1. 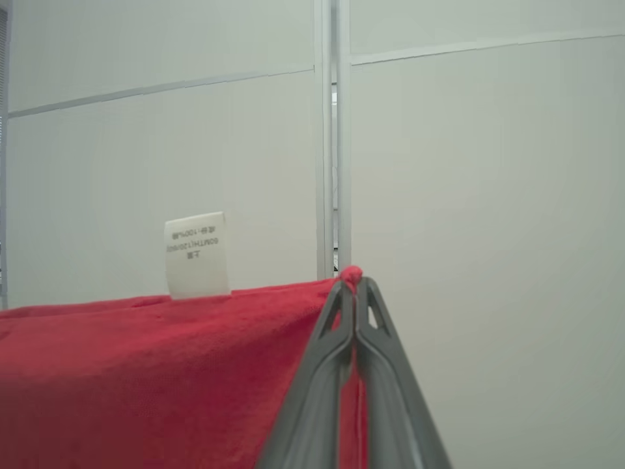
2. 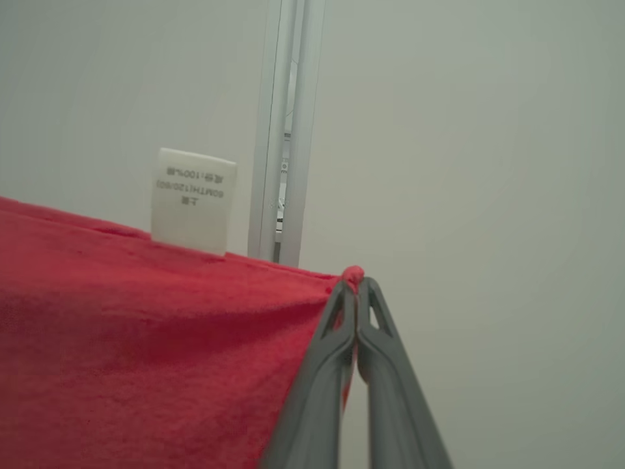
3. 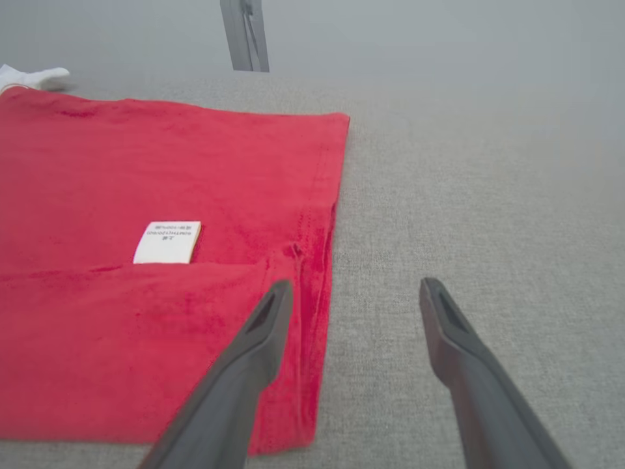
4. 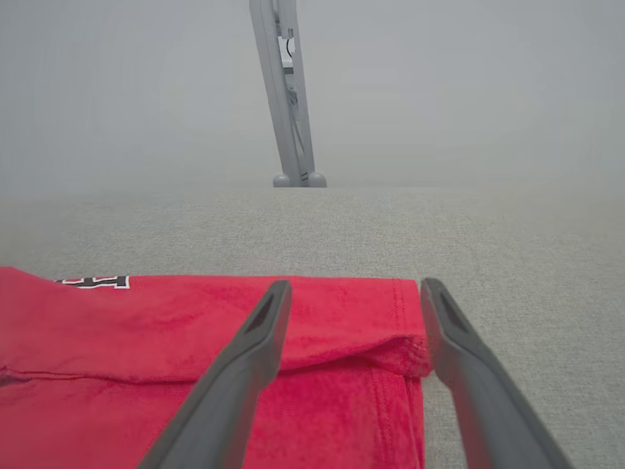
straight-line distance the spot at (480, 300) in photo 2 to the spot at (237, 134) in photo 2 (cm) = 40.4
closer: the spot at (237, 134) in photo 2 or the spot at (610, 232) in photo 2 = spot at (610, 232) in photo 2
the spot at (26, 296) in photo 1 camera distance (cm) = 98.0
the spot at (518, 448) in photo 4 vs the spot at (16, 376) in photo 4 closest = spot at (518, 448) in photo 4
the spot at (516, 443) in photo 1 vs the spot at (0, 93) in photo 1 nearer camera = spot at (516, 443) in photo 1
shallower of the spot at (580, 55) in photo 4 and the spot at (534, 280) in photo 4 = spot at (534, 280) in photo 4
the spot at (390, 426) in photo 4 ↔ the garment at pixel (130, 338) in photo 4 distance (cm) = 16.8
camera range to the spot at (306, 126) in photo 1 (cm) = 73.8
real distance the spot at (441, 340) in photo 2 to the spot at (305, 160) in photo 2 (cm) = 30.8
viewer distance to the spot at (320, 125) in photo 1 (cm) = 72.7
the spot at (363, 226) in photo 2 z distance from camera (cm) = 44.0
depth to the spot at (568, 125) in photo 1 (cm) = 55.7
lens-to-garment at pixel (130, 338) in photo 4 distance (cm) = 21.2
